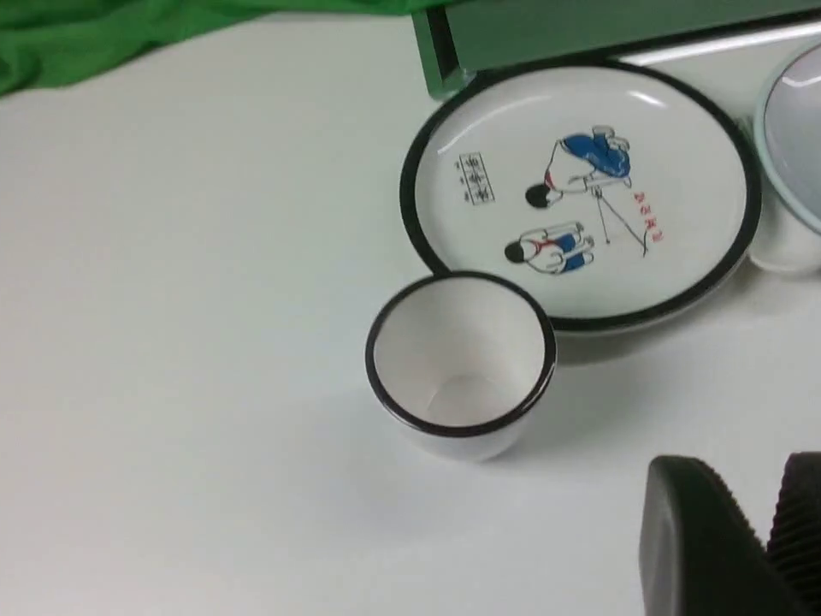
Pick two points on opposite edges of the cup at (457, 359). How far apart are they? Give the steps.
True size ~ 7.8 cm
Opposite edges: (412, 439), (503, 279)
Size in pixels = sqrt((503 - 412)**2 + (439 - 279)**2) = 184 px
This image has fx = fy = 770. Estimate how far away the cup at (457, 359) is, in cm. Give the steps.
Distance from the camera = focal length * true size / size in pixels = 770 * 7.8 / 184 = 32.6 cm
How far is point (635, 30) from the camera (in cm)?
50.7
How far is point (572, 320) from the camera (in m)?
0.379
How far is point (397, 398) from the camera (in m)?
0.323
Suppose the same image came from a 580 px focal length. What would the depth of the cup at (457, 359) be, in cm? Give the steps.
Distance from the camera = focal length * true size / size in pixels = 580 * 7.8 / 184 = 24.6 cm
